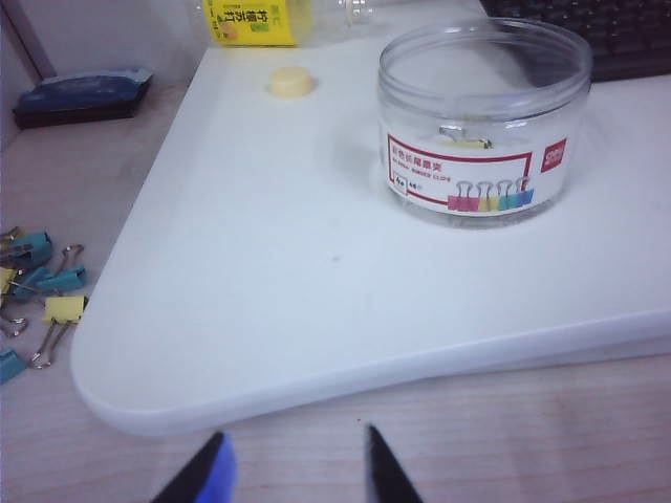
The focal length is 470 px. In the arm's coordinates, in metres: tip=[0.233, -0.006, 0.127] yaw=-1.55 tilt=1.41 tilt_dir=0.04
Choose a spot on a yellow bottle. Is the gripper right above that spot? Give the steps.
Yellow bottle: pixel (243, 21)
Where the gripper would land: below the picture
Offset right in the picture ≈ -0.089 m
Offset up in the picture ≈ 0.423 m
Picture right, in the arm's axes = (cos(yaw), sin(yaw)) = (cos(-1.55), sin(-1.55)) = (0.021, -1.000)
Picture up, in the arm's axes = (-sin(yaw), cos(yaw)) = (1.000, 0.021)
Move = offset right × picture right + offset up × picture up = -0.089 × (0.021, -1.000) + 0.423 × (1.000, 0.021) = (0.421, 0.098) m
Target = tip + move = (0.233, -0.006) + (0.421, 0.098) = (0.654, 0.092) m
Length of the move = √(0.421² + 0.098²) = 0.432 m
Lined up (within 0.02 m)? 0.432 ≥ 0.02, so no
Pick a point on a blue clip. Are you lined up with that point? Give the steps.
Blue clip: pixel (38, 256)
Where the gripper would land: below the picture
Offset right in the picture ≈ -0.217 m
Offset up in the picture ≈ 0.206 m
Picture right, in the arm's axes = (cos(yaw), sin(yaw)) = (cos(-1.55), sin(-1.55)) = (0.021, -1.000)
Picture up, in the arm's axes = (-sin(yaw), cos(yaw)) = (1.000, 0.021)
Move = offset right × picture right + offset up × picture up = -0.217 × (0.021, -1.000) + 0.206 × (1.000, 0.021) = (0.201, 0.221) m
Target = tip + move = (0.233, -0.006) + (0.201, 0.221) = (0.434, 0.215) m
Length of the move = √(0.201² + 0.221²) = 0.299 m
Lined up (within 0.02 m)? 0.299 ≥ 0.02, so no
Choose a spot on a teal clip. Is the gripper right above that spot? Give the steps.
Teal clip: pixel (13, 366)
Where the gripper would land: below the picture
Offset right in the picture ≈ -0.190 m
Offset up in the picture ≈ 0.117 m
Picture right, in the arm's axes = (cos(yaw), sin(yaw)) = (cos(-1.55), sin(-1.55)) = (0.021, -1.000)
Picture up, in the arm's axes = (-sin(yaw), cos(yaw)) = (1.000, 0.021)
Move = offset right × picture right + offset up × picture up = -0.190 × (0.021, -1.000) + 0.117 × (1.000, 0.021) = (0.113, 0.192) m
Target = tip + move = (0.233, -0.006) + (0.113, 0.192) = (0.346, 0.186) m
Length of the move = √(0.113² + 0.192²) = 0.223 m
Lined up (within 0.02 m)? 0.223 ≥ 0.02, so no
